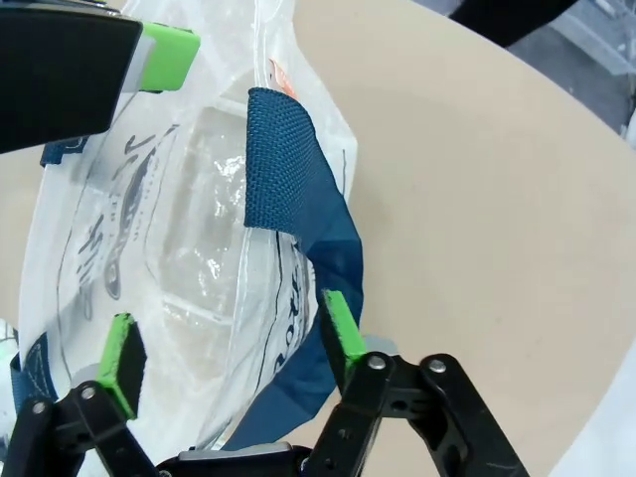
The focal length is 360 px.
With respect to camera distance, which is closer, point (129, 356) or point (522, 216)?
point (129, 356)

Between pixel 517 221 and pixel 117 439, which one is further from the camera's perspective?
pixel 517 221

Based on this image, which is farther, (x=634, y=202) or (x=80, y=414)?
(x=634, y=202)

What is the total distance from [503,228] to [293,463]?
34.5 centimetres

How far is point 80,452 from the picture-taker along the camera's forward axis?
0.261ft

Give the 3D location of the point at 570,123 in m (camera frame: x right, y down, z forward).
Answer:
(0.279, -0.138, 0.323)

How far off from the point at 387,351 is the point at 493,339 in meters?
0.297

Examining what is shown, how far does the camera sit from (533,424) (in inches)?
13.06

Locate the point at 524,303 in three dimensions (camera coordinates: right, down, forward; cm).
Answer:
(21.5, 6.2, 34.2)

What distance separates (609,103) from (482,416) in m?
1.489

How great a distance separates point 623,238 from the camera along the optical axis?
0.985ft

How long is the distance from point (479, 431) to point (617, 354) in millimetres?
375

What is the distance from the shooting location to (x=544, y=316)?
334mm

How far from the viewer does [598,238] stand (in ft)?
1.024

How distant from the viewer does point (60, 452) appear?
0.074 meters

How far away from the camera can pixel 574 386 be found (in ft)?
1.037

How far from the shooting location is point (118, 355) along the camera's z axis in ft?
0.347

